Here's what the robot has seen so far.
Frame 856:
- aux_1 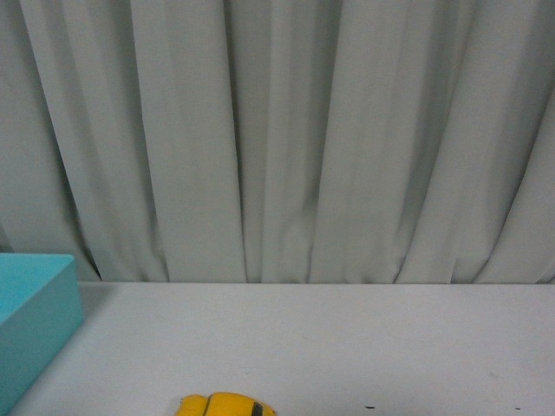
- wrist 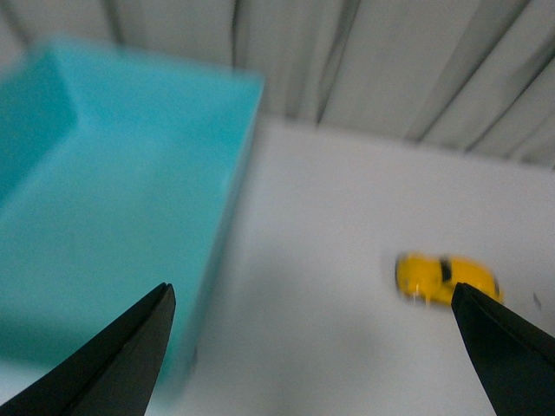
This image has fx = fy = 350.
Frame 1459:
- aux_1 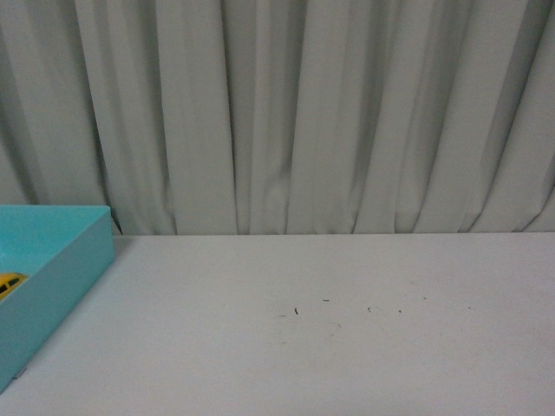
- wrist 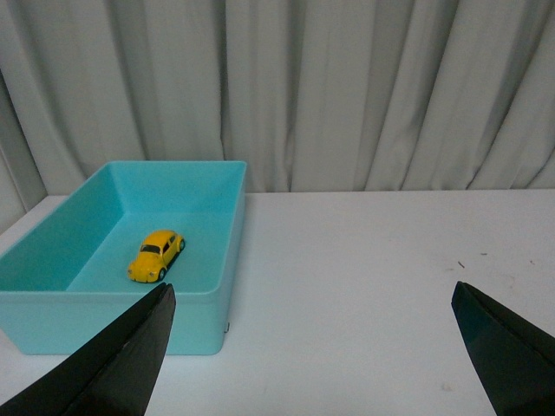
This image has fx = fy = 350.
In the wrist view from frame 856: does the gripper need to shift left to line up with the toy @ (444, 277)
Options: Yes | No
No
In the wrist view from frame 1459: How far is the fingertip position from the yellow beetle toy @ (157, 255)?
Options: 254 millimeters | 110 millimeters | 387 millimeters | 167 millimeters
387 millimeters
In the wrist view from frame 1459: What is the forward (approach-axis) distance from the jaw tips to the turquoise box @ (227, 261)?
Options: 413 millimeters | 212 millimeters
212 millimeters
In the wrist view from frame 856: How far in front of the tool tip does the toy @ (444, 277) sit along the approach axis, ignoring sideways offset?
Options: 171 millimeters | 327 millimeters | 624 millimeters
171 millimeters
